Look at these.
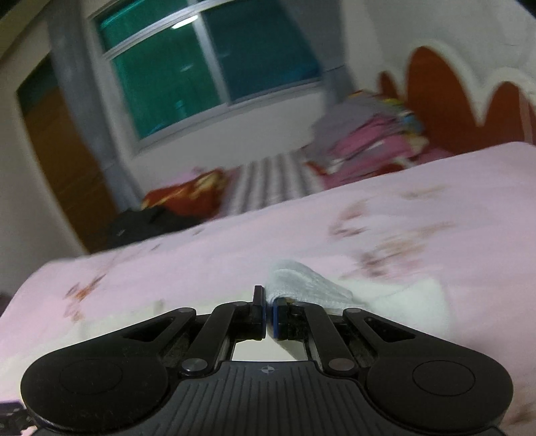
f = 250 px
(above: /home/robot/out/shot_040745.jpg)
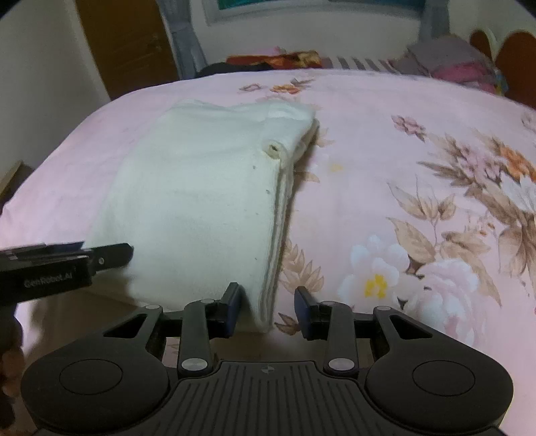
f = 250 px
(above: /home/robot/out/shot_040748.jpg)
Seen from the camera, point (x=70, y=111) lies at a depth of 1.49m.
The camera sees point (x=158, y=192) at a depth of 0.17m.
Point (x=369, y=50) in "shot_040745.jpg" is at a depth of 1.34m.
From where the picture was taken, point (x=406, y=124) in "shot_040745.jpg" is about 1.02m away.
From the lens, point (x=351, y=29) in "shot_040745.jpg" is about 1.26m away.
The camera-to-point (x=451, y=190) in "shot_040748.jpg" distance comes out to 0.17m.
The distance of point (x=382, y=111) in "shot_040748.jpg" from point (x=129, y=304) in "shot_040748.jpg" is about 0.34m.
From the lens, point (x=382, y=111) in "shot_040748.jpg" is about 0.26m away.
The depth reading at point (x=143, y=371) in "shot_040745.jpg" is 0.05m.
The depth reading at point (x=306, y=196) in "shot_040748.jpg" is 0.19m.
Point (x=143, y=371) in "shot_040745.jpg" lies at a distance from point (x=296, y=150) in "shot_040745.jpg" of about 1.75m.
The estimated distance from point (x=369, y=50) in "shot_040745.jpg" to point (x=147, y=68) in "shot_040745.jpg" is 1.67m.
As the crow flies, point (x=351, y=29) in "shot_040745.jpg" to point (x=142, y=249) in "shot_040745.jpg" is 1.89m.
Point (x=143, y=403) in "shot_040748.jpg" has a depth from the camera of 0.04m.
